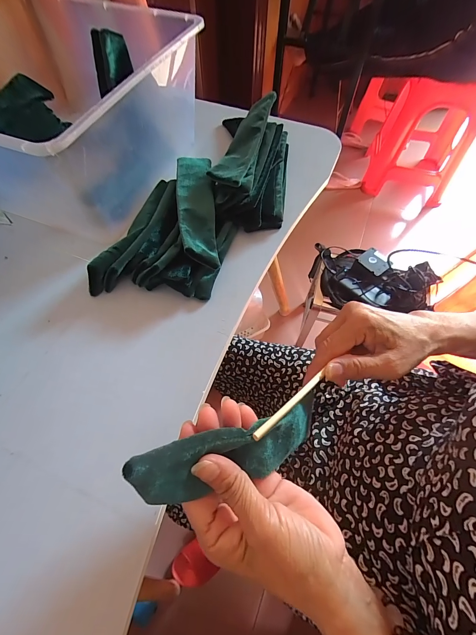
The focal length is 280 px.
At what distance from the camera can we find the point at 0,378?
27.6cm

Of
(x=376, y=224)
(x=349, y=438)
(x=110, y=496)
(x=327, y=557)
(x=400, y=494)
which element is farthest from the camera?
(x=376, y=224)

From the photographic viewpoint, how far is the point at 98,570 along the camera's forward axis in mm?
200

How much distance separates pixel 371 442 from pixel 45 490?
319 mm

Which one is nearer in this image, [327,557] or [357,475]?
[327,557]

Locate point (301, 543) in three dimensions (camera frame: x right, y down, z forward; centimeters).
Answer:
(3.7, 13.3, 16.8)

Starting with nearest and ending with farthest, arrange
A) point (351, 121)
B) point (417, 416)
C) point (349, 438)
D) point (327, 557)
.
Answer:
1. point (327, 557)
2. point (417, 416)
3. point (349, 438)
4. point (351, 121)

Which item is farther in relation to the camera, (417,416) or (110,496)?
(417,416)

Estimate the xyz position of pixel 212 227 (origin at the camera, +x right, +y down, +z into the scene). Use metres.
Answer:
(-0.030, -0.107, 0.339)

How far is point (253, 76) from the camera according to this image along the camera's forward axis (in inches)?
67.56

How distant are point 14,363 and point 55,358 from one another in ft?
0.127

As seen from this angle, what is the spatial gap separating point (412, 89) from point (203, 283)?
4.464 feet

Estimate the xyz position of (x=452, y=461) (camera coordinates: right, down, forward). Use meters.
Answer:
(0.161, 0.108, 0.214)

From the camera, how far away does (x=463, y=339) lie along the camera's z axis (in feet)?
0.917

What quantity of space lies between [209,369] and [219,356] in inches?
0.69

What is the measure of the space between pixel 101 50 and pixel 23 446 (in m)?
0.487

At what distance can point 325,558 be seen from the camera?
17.2cm

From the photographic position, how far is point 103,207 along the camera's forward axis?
32.5 cm

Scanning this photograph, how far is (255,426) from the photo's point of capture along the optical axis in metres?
0.209

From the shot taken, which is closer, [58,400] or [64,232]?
[58,400]

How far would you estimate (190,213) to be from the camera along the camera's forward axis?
1.096ft

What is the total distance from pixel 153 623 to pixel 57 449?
0.729m

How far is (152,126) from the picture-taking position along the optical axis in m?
0.426
